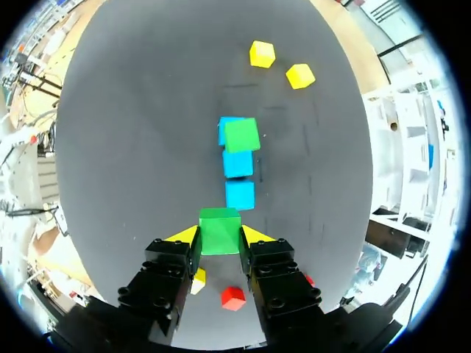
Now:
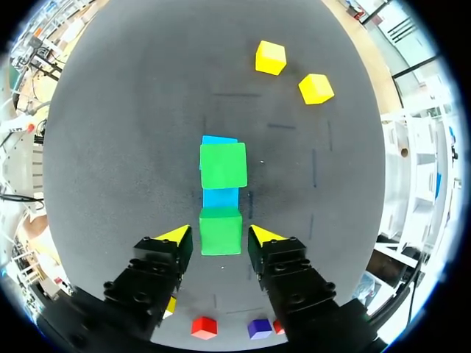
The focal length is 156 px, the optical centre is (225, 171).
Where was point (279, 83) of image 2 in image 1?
[270, 74]
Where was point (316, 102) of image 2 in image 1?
[301, 86]
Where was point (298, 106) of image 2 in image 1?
[287, 91]
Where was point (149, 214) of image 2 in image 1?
[174, 192]
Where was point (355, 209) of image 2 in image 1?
[347, 174]
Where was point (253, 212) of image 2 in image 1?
[263, 175]
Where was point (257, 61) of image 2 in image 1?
[252, 58]
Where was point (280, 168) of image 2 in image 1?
[279, 141]
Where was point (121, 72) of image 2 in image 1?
[130, 73]
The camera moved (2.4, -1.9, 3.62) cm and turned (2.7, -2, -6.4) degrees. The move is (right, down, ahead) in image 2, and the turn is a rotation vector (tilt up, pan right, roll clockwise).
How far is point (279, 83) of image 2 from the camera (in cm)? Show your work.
Same point in image 1: (270, 74)
Lens distortion: too large to triangulate
Depth ~ 16.1 cm
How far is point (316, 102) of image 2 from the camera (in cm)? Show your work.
Same point in image 1: (301, 86)
Lens distortion: too large to triangulate
Depth ~ 16.0 cm
